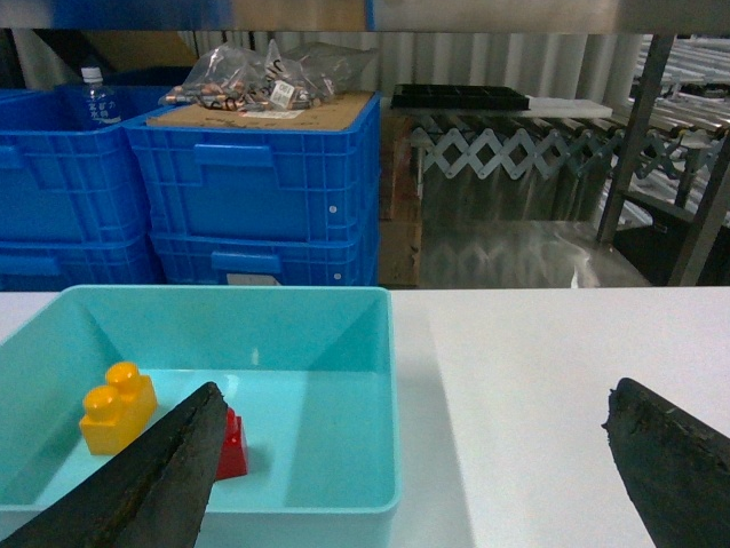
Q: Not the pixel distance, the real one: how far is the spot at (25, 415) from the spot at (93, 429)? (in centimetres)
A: 6.5cm
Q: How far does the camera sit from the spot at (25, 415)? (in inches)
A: 15.0in
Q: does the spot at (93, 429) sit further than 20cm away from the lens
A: Yes
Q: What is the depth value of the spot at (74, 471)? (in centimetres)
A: 36.9cm
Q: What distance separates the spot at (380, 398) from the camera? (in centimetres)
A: 43.7cm
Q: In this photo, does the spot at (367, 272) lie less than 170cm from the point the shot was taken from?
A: Yes
